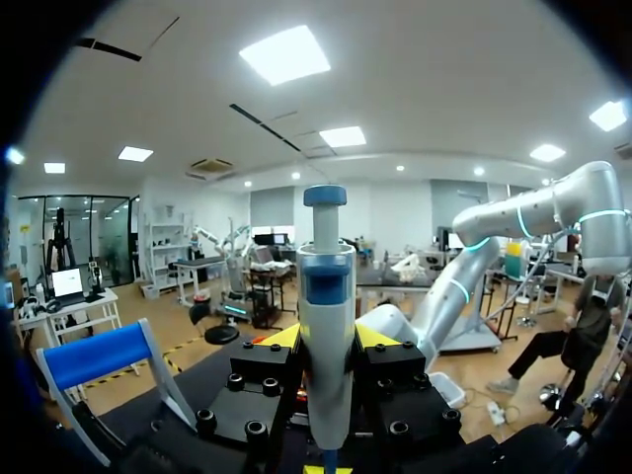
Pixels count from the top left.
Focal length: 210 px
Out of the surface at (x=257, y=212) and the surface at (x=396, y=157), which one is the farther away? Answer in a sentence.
The surface at (x=257, y=212) is further away.
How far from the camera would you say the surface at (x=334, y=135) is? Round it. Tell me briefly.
Somewhere near 2.8 m.
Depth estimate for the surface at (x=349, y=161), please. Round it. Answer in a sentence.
That's 3.8 m.
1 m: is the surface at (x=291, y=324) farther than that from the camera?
yes
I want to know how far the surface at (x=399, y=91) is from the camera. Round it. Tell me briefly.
Close to 1.7 m.
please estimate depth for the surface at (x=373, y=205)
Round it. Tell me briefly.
Maybe 5.1 m.
